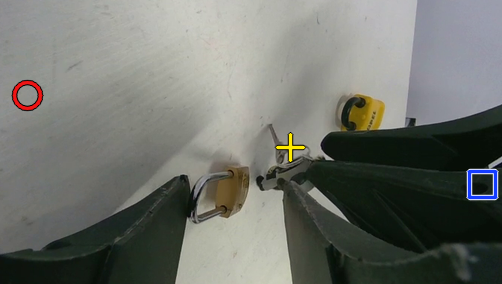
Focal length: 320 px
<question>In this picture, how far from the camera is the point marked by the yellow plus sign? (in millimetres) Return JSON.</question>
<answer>{"answer_mm": 266}</answer>
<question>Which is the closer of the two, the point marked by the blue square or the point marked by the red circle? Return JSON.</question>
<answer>{"answer": "point marked by the red circle"}</answer>
